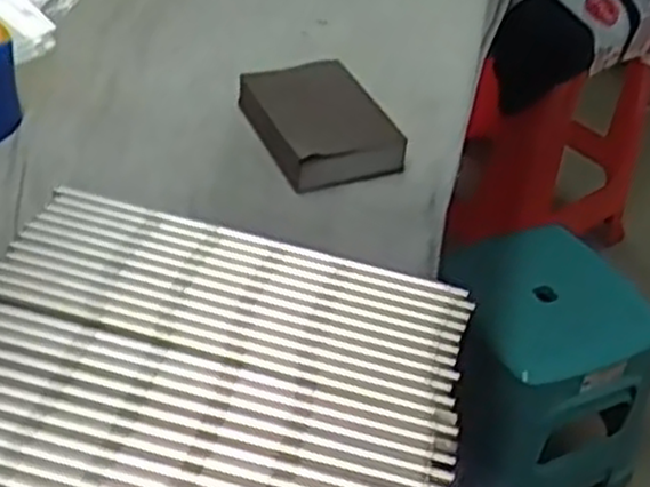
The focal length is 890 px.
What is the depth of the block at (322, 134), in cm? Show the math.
Endpoints: (254, 132), (403, 133)
Actual size ≈ 8.9 cm
Size in the image = √((403 − 254)² + (133 − 132)²) = 149 px
Depth = focal length × actual size ÷ size in the image = 890 × 8.9 ÷ 149 = 53.2 cm
